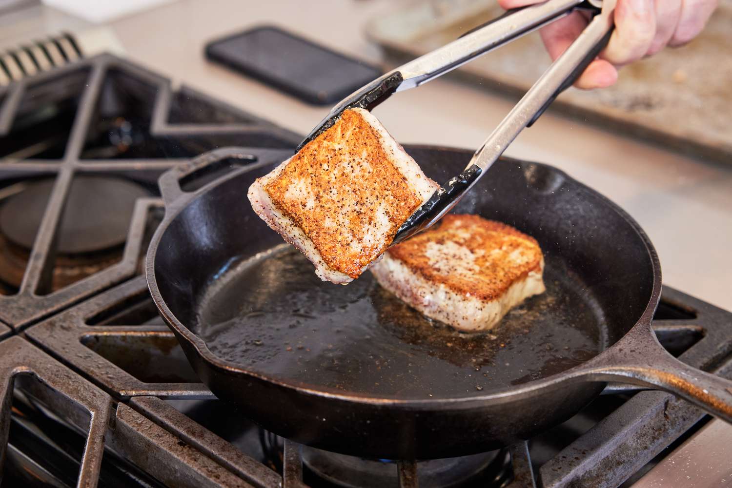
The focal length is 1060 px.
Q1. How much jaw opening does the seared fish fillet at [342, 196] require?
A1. 3.2 inches

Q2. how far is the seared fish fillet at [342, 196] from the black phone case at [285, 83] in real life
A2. 12.2 inches

